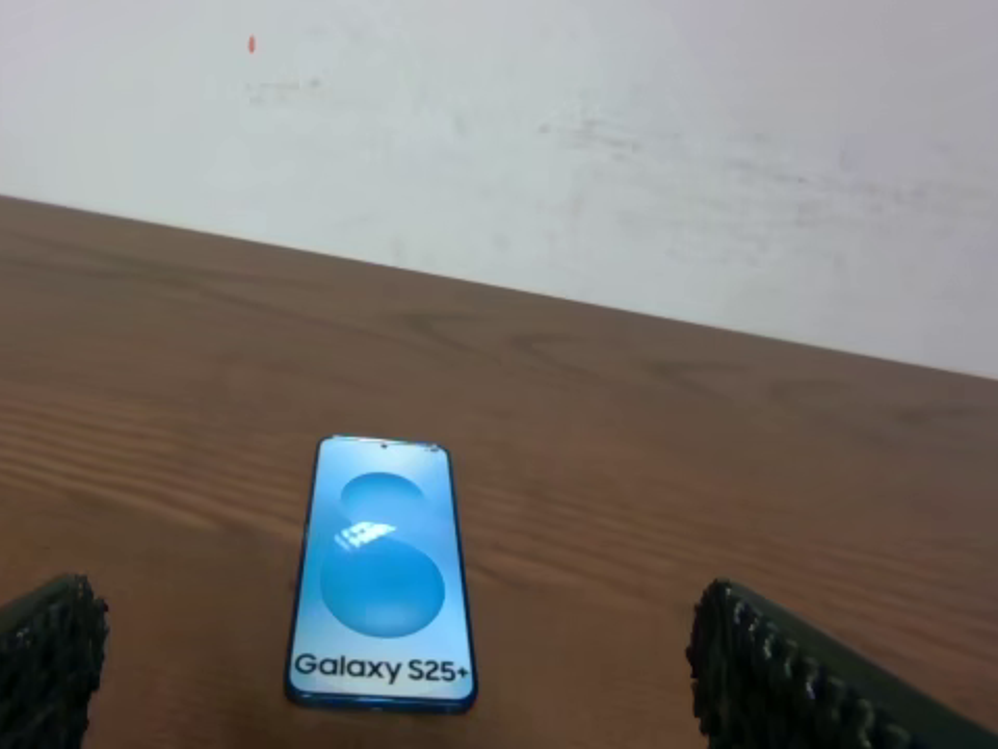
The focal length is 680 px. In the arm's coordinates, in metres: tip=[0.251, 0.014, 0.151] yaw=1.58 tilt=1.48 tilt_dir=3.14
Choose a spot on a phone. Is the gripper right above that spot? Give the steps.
Phone: at (383, 625)
Where the gripper would land: below the picture
Error right in the picture ≈ 0.016 m
Error up in the picture ≈ 0.121 m
Picture right, in the arm's axes = (cos(yaw), sin(yaw)) = (cos(1.58), sin(1.58)) = (-0.009, 1.000)
Picture up, in the arm's axes = (-sin(yaw), cos(yaw)) = (-1.000, -0.009)
Move = error right × picture right + error up × picture up = 0.016 × (-0.009, 1.000) + 0.121 × (-1.000, -0.009) = (-0.121, 0.015) m
Goal = tip + move = (0.251, 0.014) + (-0.121, 0.015) = (0.130, 0.029) m
Length of the move = √((-0.121)² + 0.015²) = 0.122 m
Lined up (within 0.02 m)? 0.122 ≥ 0.02, so no
